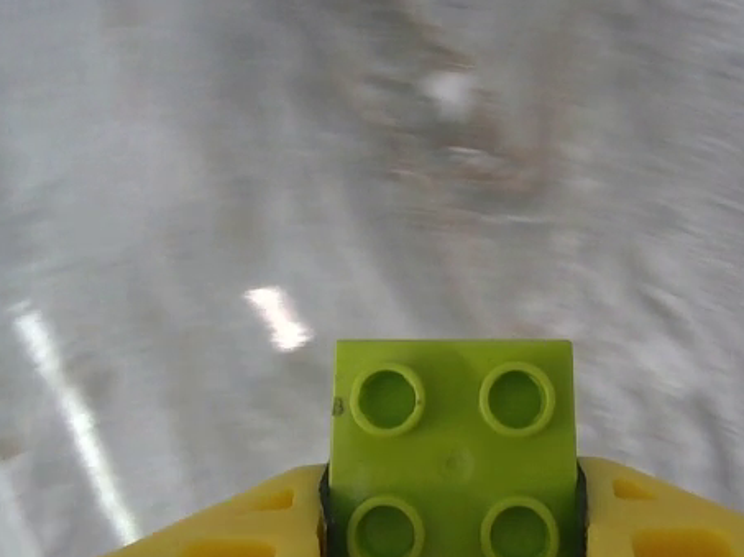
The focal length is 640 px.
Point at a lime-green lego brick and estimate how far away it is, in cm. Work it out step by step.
Position in the image: (450, 490)
Endpoints: (330, 469), (575, 469)
Apparent size = 575 − 330 = 245 px
True size ≈ 3.2 cm
Depth = focal length × true size ÷ apparent size = 640 × 3.2 ÷ 245 = 8.4 cm
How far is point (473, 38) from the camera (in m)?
0.258
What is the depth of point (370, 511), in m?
0.081
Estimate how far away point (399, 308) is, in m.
0.255
